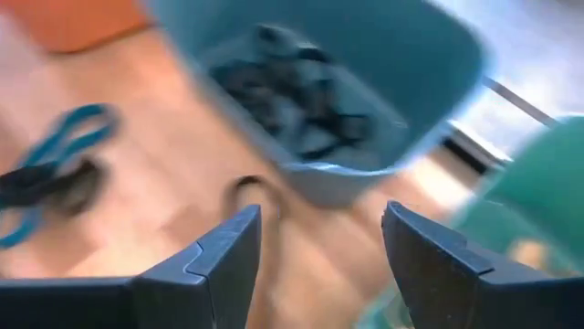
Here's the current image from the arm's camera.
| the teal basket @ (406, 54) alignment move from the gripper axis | Right by 3.9 inches; up by 2.2 inches. |
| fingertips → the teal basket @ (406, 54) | 9.8 inches. |
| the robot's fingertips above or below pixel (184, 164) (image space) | Below. |
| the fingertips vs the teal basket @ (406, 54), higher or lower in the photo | Lower. |
